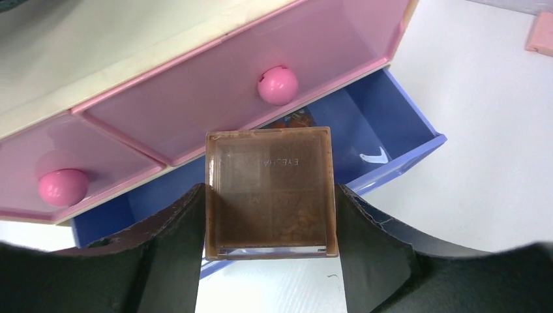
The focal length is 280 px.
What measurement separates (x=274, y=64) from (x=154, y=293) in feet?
0.340

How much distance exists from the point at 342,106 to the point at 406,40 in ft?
0.594

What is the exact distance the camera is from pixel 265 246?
0.136 metres

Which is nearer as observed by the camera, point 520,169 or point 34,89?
point 34,89

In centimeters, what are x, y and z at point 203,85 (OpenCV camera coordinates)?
(-3.1, -3.2, 12.2)

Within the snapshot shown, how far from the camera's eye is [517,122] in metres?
0.304

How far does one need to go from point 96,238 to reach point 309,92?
0.172 m

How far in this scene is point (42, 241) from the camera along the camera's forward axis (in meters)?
0.332

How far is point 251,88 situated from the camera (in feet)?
0.463

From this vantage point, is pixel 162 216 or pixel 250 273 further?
pixel 250 273

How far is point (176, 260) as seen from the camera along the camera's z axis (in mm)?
91

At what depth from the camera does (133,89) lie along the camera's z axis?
0.346ft

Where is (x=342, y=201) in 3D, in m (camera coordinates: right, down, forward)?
(0.030, 0.019, 0.125)

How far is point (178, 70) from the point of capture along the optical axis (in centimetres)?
10.9

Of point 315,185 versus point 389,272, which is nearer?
point 389,272

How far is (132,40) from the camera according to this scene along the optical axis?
4.08 inches

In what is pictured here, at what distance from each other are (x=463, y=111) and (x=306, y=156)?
0.871 ft
